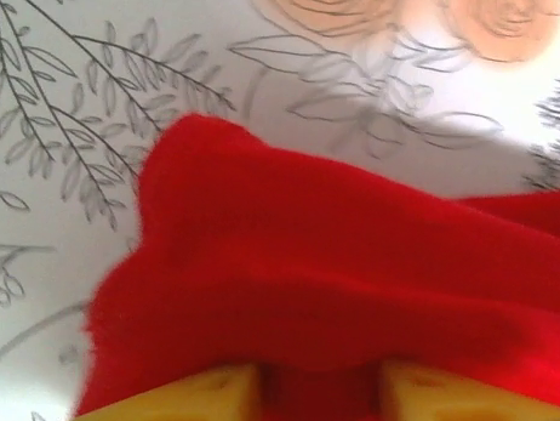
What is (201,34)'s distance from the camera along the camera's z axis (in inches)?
3.79

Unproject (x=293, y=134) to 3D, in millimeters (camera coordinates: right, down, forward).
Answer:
(3, -17, 102)

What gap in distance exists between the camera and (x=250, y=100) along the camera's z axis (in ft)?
0.327

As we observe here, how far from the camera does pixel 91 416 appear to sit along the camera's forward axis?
7.1 centimetres

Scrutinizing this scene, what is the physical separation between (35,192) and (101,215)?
1.3 centimetres

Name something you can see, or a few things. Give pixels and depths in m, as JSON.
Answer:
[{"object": "red cloth", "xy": [320, 265], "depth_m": 0.092}]

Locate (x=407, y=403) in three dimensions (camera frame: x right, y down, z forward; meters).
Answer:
(0.019, 0.029, 0.070)

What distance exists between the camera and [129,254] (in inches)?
3.98

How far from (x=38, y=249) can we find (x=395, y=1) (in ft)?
0.300

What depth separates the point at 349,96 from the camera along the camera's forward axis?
0.335ft

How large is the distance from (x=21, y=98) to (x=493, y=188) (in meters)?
0.104

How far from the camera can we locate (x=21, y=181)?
0.097 m

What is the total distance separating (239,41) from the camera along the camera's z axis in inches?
3.84

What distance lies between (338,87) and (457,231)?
0.039 metres

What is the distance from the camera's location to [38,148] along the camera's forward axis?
0.315 ft
